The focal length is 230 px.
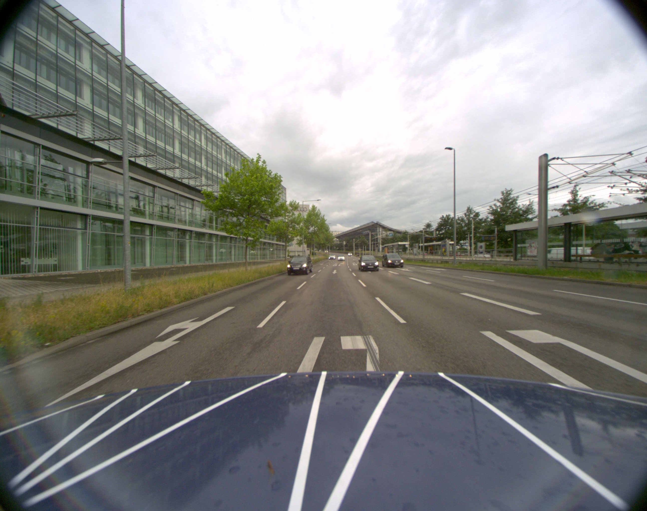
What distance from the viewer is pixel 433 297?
27.5ft

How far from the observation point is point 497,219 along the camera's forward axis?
45.7m

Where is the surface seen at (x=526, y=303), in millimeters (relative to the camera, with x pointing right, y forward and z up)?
(6242, 7020, -1403)

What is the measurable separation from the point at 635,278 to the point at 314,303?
42.6ft

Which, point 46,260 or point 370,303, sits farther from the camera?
point 46,260

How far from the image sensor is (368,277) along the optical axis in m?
15.9

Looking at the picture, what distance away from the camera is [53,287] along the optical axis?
11.1 metres

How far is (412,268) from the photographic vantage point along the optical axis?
76.3 ft

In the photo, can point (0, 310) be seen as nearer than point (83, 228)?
Yes

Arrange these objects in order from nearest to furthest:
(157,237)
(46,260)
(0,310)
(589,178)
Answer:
1. (0,310)
2. (589,178)
3. (46,260)
4. (157,237)

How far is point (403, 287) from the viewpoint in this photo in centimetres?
1089

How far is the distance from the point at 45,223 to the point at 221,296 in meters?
15.4

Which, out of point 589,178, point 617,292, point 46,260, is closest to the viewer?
point 617,292

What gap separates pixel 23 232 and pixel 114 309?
1994cm

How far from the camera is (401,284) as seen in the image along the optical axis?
39.4ft

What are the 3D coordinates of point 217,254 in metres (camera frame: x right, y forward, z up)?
(-14.88, 31.35, 0.49)

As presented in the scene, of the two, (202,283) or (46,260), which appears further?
(46,260)

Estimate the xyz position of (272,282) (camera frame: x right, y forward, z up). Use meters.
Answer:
(-3.50, 15.16, -1.63)

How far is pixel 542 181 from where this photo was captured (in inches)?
543

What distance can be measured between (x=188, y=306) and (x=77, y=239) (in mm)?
14987

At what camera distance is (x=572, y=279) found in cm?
1081

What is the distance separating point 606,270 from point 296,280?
16.5 meters

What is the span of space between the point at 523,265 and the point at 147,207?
31.1 m
